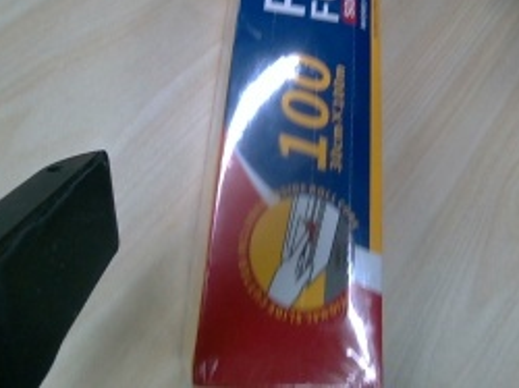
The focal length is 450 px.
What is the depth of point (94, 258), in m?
0.09
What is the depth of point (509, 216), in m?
0.21
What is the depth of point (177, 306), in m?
0.16
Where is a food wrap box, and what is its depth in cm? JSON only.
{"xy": [291, 287], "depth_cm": 12.5}
